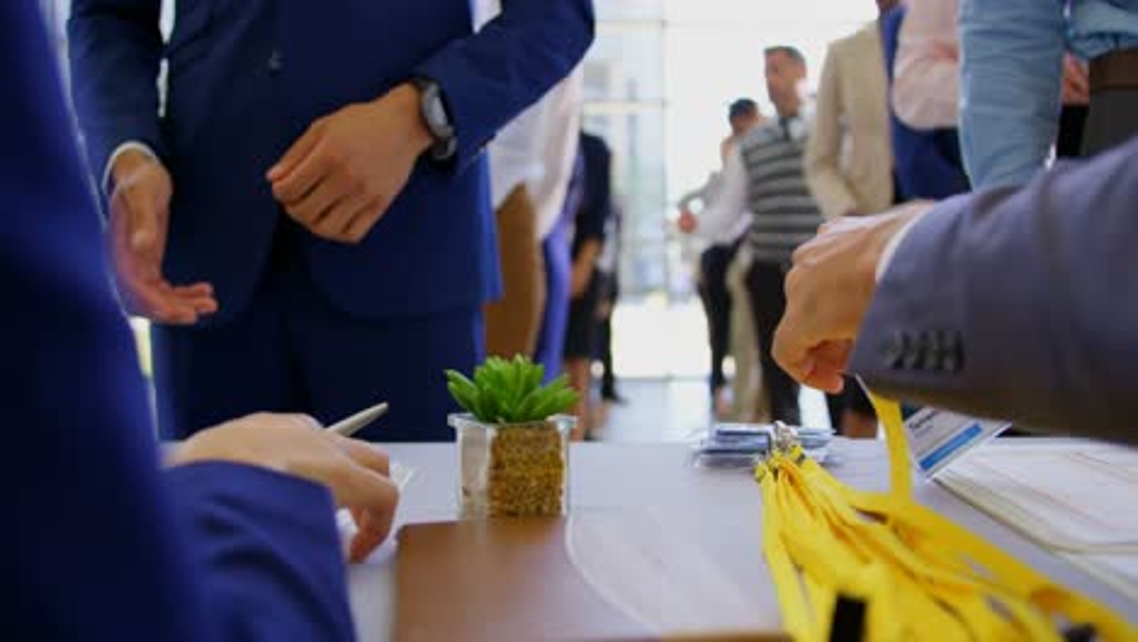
The estimated depth of the small plant pot located at (514, 468) from the camera is 1.4 m.
From the lens, the wristwatch located at (436, 117) is about 1.7 m away.
The estimated depth of the dark trousers located at (314, 363) from the camera is 1.8 m.
